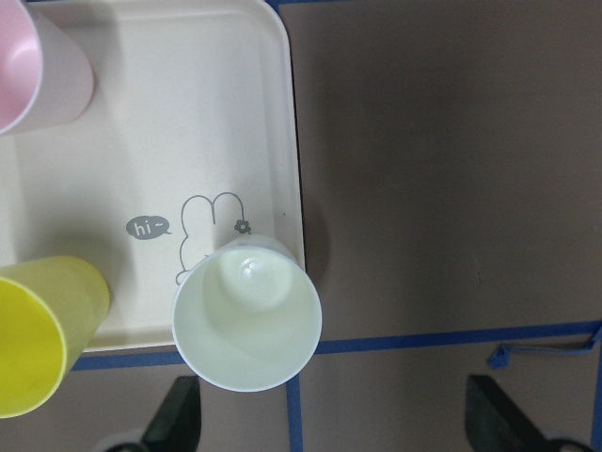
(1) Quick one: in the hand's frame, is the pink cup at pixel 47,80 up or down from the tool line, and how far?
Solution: Up 120 mm
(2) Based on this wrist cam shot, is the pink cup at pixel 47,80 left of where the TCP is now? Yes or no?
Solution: Yes
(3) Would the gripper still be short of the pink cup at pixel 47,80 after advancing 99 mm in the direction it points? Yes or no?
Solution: No
